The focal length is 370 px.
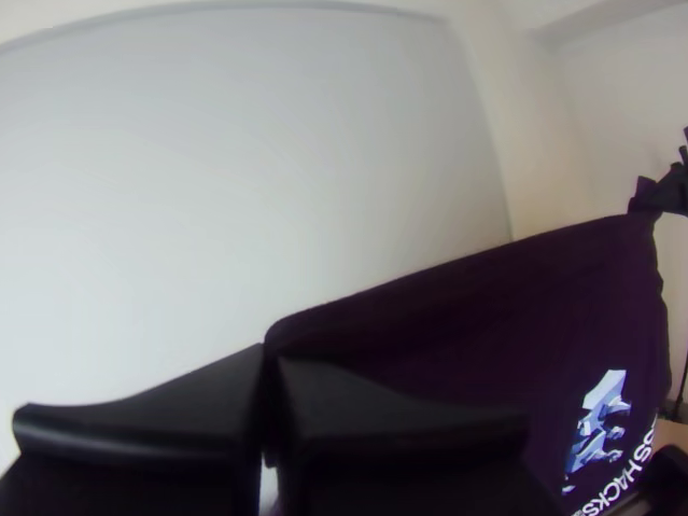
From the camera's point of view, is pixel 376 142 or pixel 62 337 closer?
pixel 62 337

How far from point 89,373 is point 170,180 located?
1.498ft

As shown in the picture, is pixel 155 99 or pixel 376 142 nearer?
pixel 155 99

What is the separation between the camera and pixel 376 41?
90.6 cm

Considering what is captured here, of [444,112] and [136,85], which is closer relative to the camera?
[136,85]

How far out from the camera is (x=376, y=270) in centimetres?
91.8

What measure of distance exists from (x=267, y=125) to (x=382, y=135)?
30.1 centimetres

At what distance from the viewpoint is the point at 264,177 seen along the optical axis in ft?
2.57

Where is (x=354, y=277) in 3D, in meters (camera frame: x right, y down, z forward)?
(0.026, 0.046, 0.892)

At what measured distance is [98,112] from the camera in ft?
2.01

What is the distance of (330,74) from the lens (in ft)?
2.78

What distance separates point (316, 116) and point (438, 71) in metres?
0.46

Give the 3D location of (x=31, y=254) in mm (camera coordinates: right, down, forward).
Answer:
(-633, -6, 564)

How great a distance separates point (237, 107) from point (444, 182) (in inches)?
23.13

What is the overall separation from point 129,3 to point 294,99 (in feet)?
1.57

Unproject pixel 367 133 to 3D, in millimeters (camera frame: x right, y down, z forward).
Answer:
(67, -310, 894)

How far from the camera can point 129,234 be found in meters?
0.66

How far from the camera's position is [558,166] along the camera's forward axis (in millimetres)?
1297

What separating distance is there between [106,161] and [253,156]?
32.1 cm

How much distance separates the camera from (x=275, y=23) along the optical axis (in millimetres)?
778

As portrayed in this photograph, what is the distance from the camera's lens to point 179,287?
2.334ft
